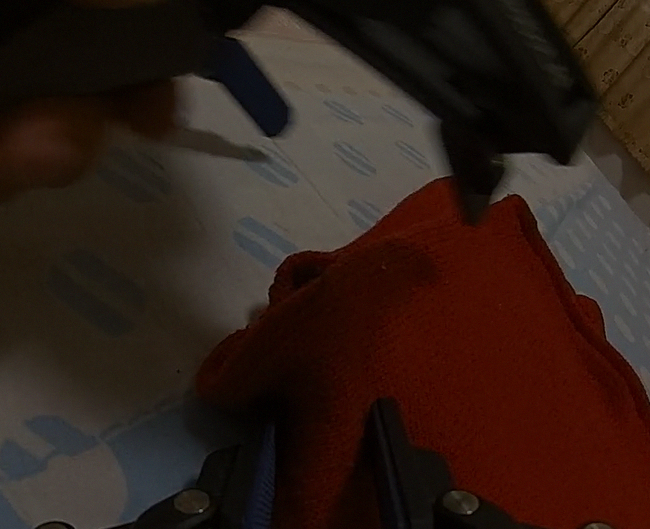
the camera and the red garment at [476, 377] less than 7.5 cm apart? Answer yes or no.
No
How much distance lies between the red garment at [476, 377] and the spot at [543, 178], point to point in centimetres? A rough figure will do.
38
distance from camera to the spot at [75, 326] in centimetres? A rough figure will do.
10
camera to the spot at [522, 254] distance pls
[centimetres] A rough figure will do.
24
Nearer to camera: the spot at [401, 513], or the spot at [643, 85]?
spot at [401, 513]
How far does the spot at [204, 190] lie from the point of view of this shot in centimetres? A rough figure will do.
15
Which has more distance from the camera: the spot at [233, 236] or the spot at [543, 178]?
spot at [543, 178]
